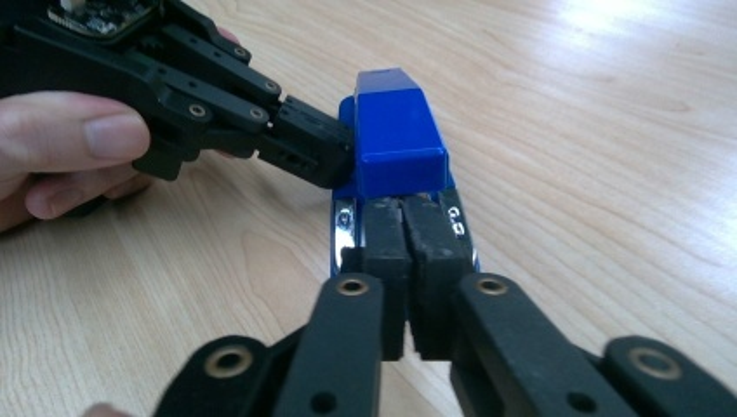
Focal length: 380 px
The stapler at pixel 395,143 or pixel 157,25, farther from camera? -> Pixel 157,25 is more distant.
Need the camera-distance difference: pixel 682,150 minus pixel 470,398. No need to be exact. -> It's 116 millimetres deeper.
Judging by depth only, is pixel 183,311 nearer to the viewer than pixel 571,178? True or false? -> True
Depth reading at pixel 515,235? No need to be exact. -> Looks like 160 millimetres.
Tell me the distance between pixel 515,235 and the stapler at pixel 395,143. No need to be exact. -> 78 millimetres or so.
